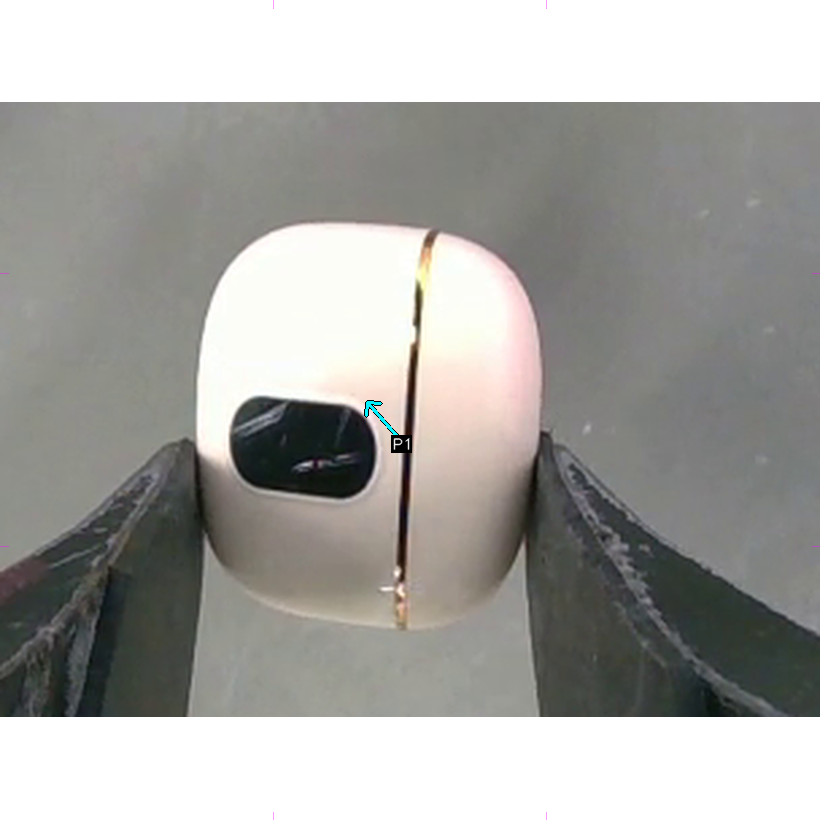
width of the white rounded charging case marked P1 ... 4cm.
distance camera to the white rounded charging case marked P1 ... 13cm.
